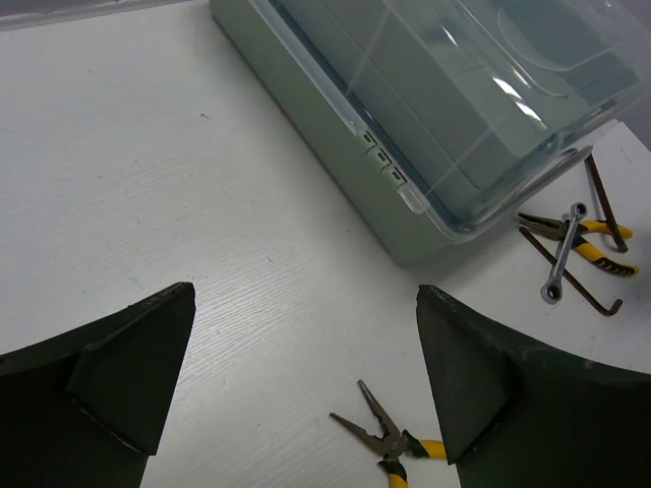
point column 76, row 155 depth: 37.5 centimeters
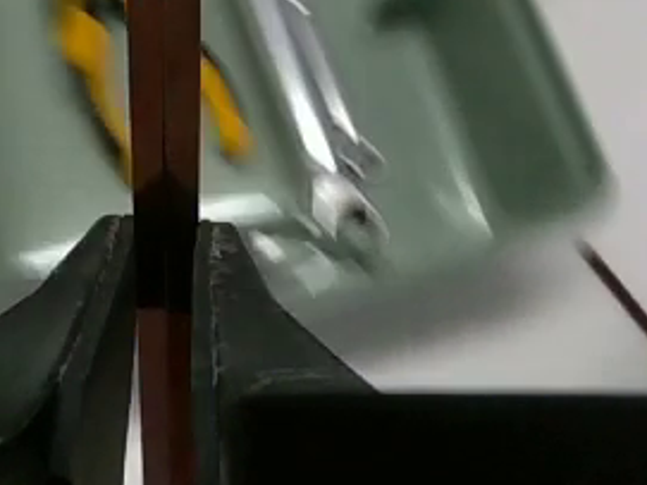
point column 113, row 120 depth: 36.4 centimeters
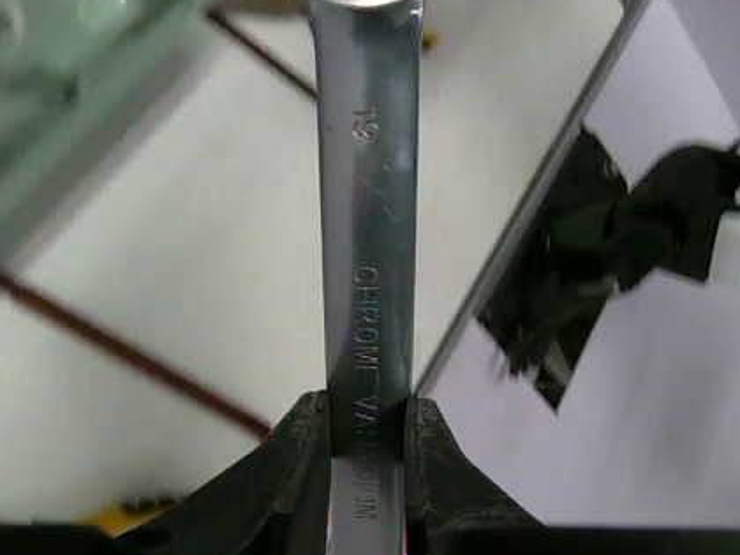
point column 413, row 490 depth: 9.2 centimeters
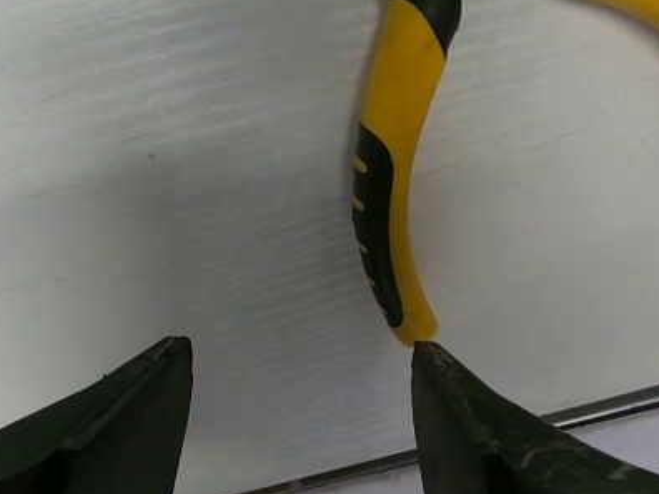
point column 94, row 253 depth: 15.7 centimeters
